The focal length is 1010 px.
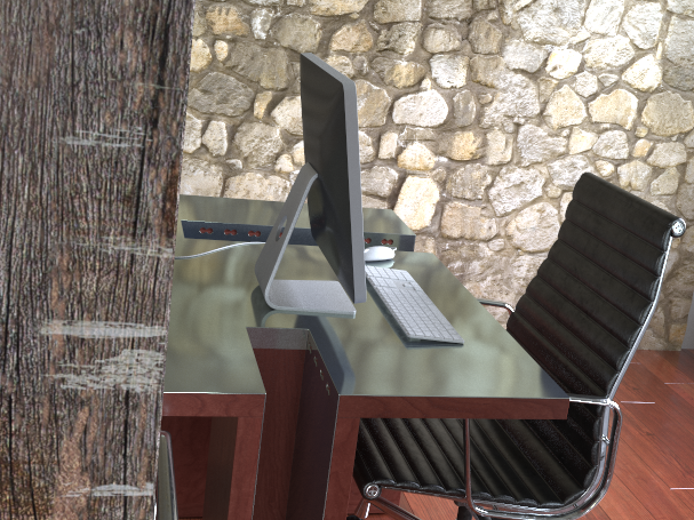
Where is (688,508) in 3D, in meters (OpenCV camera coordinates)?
(1.02, 0.74, 2.97)

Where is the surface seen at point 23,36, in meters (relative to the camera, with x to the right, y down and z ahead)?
(-0.21, -0.15, 0.68)

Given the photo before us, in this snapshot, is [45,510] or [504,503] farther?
[504,503]

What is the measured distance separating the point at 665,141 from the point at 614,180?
0.26 meters

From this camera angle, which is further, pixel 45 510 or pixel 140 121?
pixel 45 510

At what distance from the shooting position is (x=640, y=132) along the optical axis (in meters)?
3.96

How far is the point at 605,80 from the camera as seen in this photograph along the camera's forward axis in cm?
387

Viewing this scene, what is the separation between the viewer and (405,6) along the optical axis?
11.9 ft

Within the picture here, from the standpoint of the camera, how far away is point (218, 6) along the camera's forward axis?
3490 mm

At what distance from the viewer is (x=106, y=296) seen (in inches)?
29.5

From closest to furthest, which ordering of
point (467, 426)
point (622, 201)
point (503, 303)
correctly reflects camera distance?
point (467, 426), point (622, 201), point (503, 303)

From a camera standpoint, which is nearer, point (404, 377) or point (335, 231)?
point (404, 377)

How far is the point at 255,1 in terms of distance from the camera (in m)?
3.52

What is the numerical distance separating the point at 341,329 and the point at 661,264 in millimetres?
650

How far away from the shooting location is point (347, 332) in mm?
1966

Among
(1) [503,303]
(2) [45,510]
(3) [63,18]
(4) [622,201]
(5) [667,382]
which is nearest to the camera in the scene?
(3) [63,18]

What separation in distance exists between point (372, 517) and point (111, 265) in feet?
6.95

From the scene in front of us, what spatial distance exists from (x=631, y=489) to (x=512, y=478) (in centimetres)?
110

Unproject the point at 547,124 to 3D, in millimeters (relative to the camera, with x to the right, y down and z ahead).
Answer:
(775, -527, 3868)

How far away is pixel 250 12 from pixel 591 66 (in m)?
1.32

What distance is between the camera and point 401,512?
2474mm

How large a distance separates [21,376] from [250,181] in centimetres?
297

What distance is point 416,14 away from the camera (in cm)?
364
